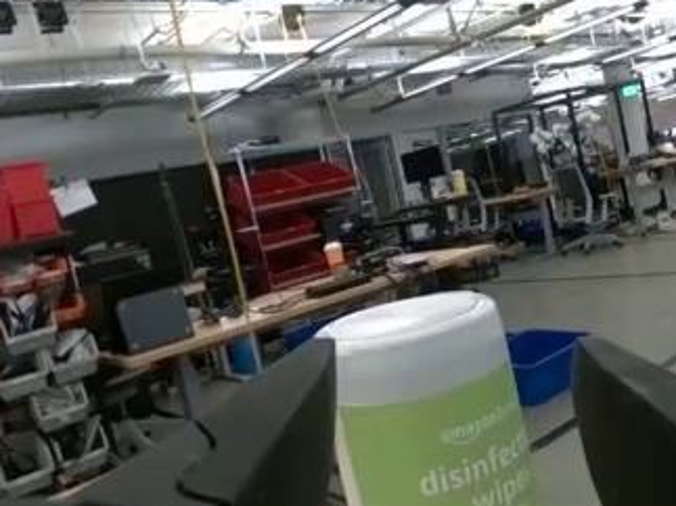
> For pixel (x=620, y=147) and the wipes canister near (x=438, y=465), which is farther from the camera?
Pixel (x=620, y=147)
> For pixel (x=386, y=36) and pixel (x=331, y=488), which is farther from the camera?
Pixel (x=386, y=36)
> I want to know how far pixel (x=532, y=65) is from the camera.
About 5.68 metres
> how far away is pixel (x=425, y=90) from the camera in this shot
About 5.56 metres
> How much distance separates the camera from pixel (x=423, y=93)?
About 5.57 metres
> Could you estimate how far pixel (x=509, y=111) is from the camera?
About 5.59 metres
